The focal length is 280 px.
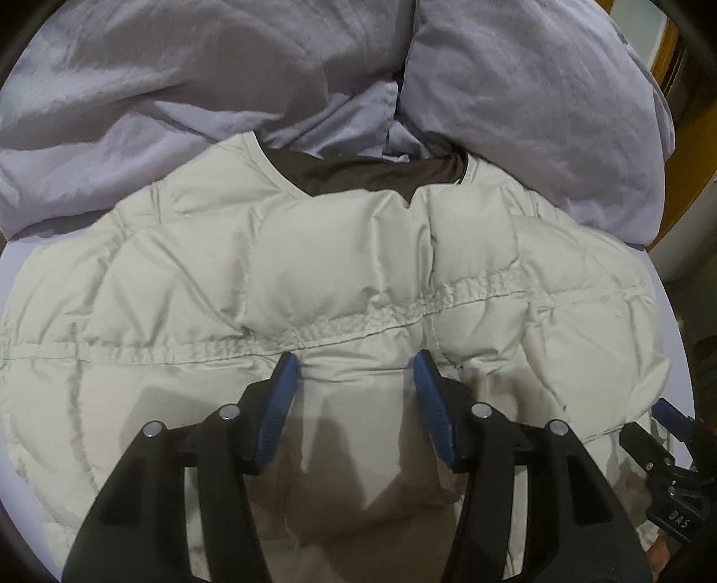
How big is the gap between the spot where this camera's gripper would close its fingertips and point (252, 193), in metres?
0.132

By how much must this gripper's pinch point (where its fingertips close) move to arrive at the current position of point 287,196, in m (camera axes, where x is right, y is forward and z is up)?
(-0.047, 0.046, 0.100)

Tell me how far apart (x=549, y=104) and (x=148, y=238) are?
0.337m

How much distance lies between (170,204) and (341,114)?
16.8 centimetres

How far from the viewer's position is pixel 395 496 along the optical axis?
92 mm

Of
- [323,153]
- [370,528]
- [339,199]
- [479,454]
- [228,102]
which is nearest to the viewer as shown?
[479,454]

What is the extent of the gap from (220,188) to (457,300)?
0.170m

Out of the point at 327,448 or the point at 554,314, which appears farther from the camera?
the point at 554,314

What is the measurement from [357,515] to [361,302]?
94 millimetres

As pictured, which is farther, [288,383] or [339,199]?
[339,199]

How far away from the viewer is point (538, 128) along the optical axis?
189 mm

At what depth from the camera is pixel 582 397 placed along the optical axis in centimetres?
10.6

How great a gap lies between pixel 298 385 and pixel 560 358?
0.138m

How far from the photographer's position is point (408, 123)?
0.242 m

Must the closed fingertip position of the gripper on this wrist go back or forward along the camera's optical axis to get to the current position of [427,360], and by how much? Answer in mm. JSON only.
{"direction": "back", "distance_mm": 25}

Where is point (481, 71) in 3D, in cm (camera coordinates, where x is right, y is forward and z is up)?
(11.1, 16.7, 19.6)

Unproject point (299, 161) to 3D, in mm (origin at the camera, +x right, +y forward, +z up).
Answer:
(-47, 202, 105)

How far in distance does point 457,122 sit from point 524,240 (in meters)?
0.143

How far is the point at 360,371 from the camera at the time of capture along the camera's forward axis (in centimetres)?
11.8

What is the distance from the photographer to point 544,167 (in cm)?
22.4

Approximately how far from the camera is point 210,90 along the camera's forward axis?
15.6 centimetres

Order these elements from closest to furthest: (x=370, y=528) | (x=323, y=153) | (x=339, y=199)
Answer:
(x=370, y=528) → (x=339, y=199) → (x=323, y=153)

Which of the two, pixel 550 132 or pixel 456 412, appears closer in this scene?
pixel 456 412

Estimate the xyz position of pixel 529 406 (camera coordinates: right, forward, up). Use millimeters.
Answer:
(79, 101, -53)

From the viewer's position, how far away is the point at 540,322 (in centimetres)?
13.0

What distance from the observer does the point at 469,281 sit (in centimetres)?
11.2

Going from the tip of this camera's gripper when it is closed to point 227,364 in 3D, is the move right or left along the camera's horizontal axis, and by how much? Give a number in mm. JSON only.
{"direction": "left", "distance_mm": 62}
